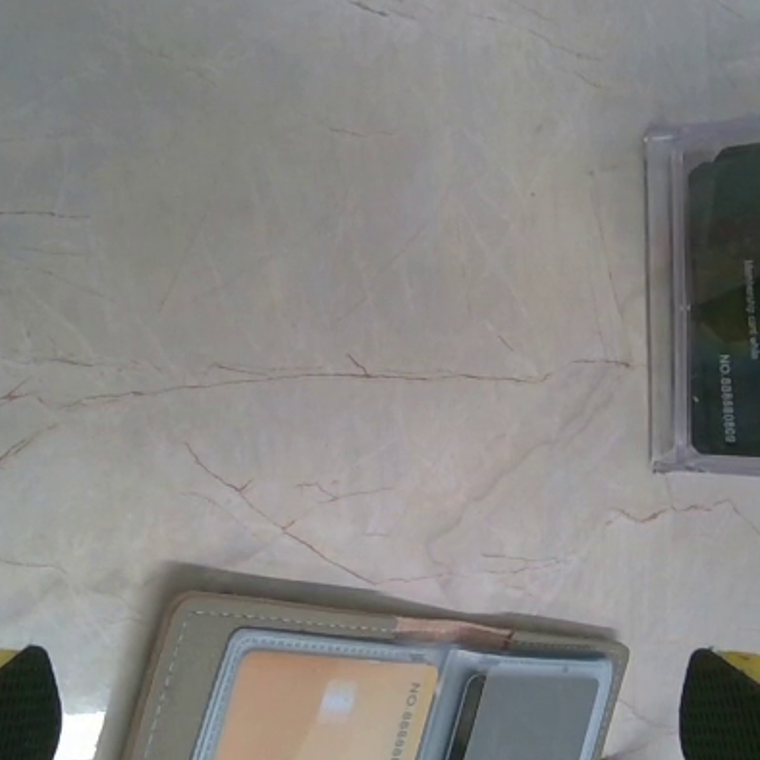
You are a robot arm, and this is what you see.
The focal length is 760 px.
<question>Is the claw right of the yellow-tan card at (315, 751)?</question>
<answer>Yes</answer>
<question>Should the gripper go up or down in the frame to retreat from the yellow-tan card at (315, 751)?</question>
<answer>Up</answer>
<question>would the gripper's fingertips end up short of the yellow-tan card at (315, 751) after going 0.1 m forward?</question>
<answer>No</answer>
